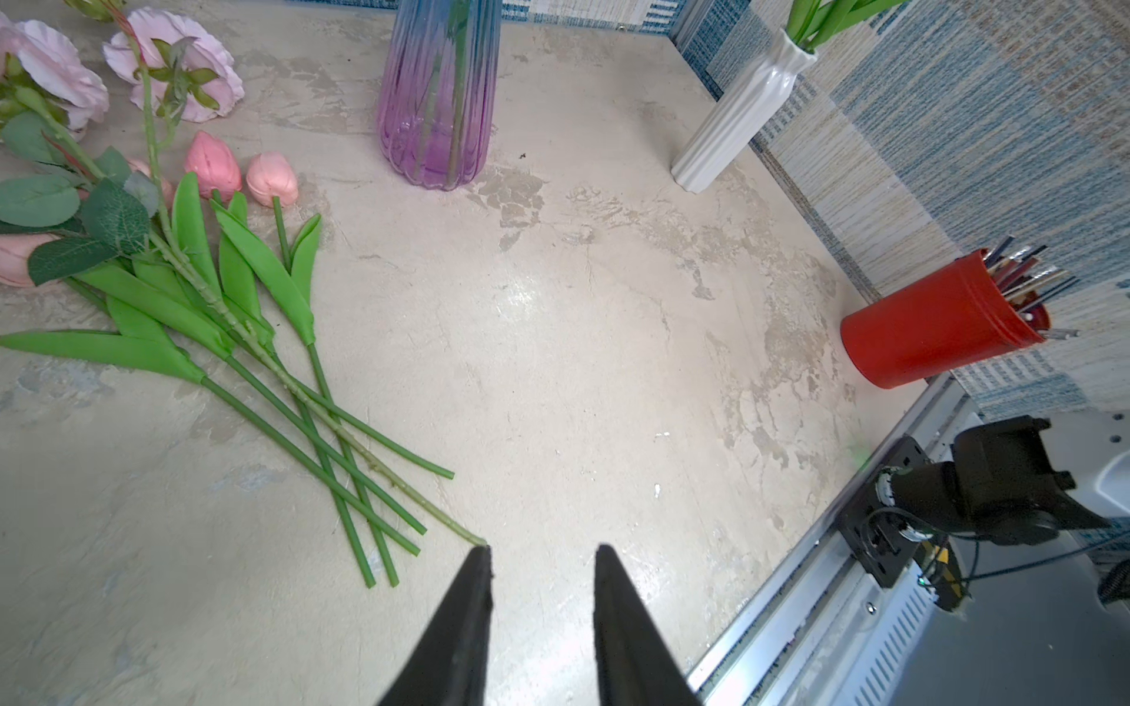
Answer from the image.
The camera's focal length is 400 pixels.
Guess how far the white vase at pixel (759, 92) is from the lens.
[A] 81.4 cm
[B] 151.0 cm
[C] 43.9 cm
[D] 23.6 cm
C
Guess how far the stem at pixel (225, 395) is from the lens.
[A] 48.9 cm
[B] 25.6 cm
B
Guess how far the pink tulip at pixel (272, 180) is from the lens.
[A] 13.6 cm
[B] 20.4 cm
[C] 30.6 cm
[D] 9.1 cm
C
